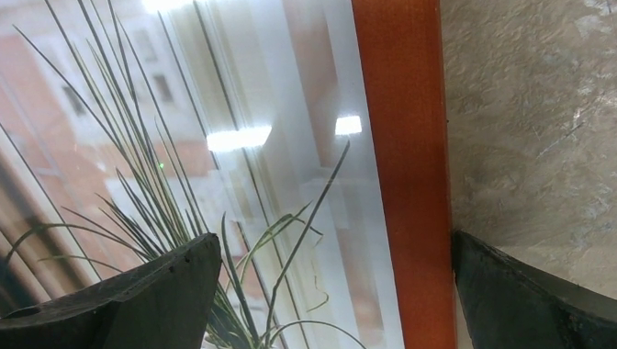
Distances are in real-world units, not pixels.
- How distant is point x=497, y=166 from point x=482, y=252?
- distance from point x=482, y=252 to point x=497, y=166 is roughly 3.0 cm
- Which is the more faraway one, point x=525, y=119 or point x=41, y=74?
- Out of point x=525, y=119 and point x=41, y=74, the one further from the camera is point x=41, y=74.
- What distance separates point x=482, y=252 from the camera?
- Looking through the camera, point x=482, y=252 is about 11.5 cm away.
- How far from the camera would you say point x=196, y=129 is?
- Seen from the camera, point x=196, y=129 lies at a depth of 14.9 cm.
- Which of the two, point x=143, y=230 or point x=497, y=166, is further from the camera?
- Of point x=143, y=230 and point x=497, y=166, the one farther from the camera is point x=143, y=230.
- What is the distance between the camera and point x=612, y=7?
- Measured from the camera, point x=612, y=7 is 9.4 cm away.
